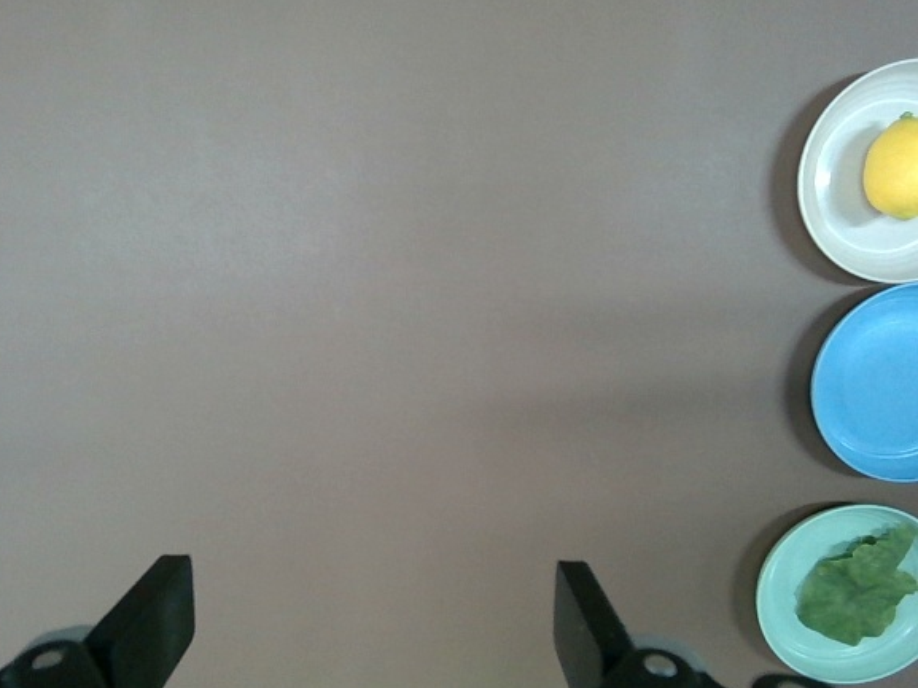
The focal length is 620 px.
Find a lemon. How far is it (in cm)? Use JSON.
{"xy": [894, 168], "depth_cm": 53.6}
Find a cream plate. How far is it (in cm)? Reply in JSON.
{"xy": [839, 207], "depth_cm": 58.0}
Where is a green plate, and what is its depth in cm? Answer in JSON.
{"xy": [791, 637], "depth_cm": 65.2}
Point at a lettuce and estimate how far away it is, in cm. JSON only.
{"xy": [856, 585], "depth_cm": 62.8}
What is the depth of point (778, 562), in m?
0.636
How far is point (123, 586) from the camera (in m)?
0.663
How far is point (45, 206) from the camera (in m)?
0.598
